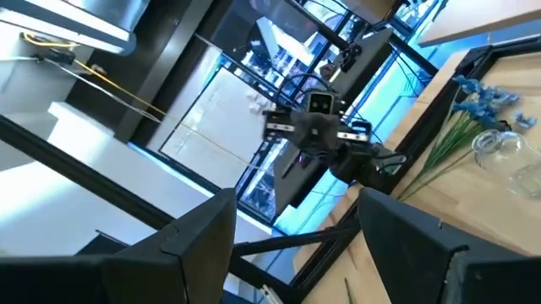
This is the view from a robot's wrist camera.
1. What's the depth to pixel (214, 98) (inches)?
125.9
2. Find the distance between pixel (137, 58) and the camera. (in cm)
316.2
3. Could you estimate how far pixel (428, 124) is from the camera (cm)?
64.8
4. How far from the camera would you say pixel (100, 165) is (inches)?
122.5
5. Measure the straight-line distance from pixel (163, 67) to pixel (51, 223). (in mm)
1912
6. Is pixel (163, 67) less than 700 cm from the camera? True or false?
True
